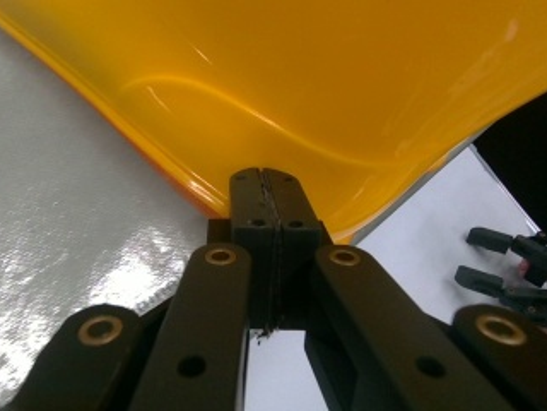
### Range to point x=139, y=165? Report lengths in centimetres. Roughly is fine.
Estimated at 31 centimetres.

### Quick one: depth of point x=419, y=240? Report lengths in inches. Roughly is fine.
Close to 17 inches.

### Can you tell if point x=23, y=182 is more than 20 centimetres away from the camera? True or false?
true

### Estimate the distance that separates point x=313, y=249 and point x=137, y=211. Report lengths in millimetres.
About 244 millimetres.

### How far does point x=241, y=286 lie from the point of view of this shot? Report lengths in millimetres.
68 millimetres or so.

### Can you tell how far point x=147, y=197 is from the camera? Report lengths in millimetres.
That's 306 millimetres.

